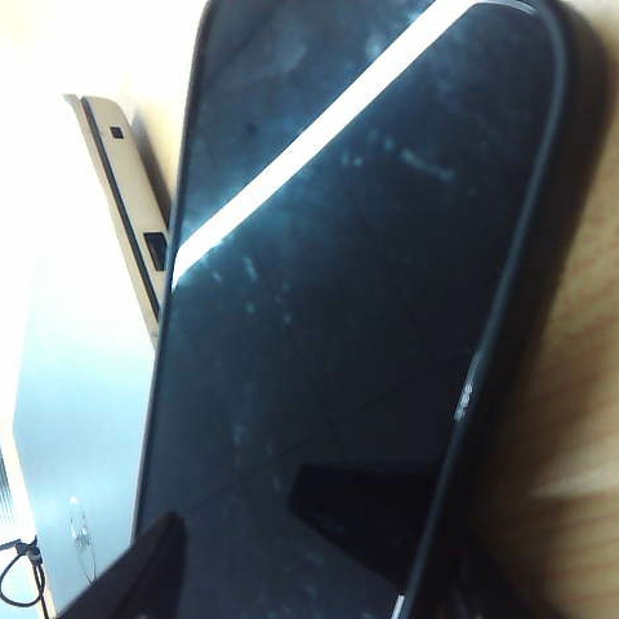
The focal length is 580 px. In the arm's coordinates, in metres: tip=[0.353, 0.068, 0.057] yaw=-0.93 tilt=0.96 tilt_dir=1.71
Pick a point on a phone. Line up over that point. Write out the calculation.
Phone: pixel (351, 310)
Where the gripper would land: (317, 535)
Error right in the picture ≈ 0.007 m
Error up in the picture ≈ 0.038 m
Picture right, in the arm's axes = (cos(yaw), sin(yaw)) = (cos(-0.93), sin(-0.93)) = (0.598, -0.802)
Picture up, in the arm's axes = (-sin(yaw), cos(yaw)) = (0.802, 0.598)
Move = error right × picture right + error up × picture up = 0.007 × (0.598, -0.802) + 0.038 × (0.802, 0.598) = (0.035, 0.017) m
Goal = tip + move = (0.353, 0.068) + (0.035, 0.017) = (0.388, 0.085) m
Length of the move = √(0.035² + 0.017²) = 0.039 m
Lined up already (within 0.02 m)? 0.039 ≥ 0.02, so no
